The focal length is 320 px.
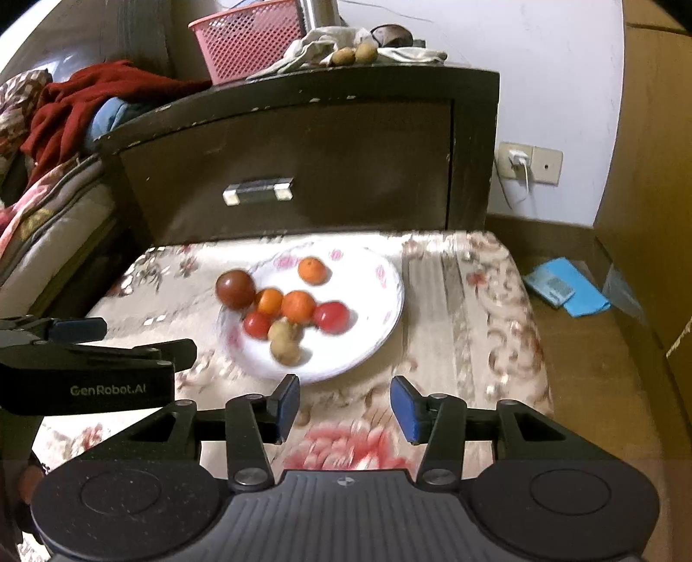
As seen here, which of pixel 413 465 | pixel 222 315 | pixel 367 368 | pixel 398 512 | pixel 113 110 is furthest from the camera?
pixel 113 110

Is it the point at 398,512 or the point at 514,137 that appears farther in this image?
the point at 514,137

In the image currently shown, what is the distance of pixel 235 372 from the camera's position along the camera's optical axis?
294 millimetres

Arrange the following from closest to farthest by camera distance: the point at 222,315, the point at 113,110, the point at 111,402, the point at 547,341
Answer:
the point at 111,402, the point at 222,315, the point at 113,110, the point at 547,341

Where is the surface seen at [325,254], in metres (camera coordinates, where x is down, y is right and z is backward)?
(-0.057, -0.025, -0.357)

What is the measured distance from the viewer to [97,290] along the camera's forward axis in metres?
0.390

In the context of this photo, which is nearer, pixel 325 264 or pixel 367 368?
pixel 367 368

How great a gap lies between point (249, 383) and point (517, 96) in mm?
744

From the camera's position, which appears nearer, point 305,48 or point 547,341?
point 305,48

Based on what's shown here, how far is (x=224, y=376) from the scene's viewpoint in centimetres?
29.1

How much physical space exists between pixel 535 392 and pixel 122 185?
589 millimetres

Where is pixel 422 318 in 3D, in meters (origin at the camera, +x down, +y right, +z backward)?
(0.014, 0.072, -0.303)

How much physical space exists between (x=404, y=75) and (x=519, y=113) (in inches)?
19.26

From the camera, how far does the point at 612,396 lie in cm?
46.6

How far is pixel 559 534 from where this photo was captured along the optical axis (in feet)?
0.111

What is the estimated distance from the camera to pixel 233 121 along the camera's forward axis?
12.08 inches

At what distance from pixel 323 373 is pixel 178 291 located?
0.259m

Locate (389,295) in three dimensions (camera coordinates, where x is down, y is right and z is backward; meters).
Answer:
(-0.009, 0.038, -0.298)

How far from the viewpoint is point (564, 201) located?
0.662 meters

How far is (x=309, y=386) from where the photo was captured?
0.272m

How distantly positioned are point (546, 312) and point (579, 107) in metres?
0.505

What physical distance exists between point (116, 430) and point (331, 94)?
410 mm

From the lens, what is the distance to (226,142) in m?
0.326
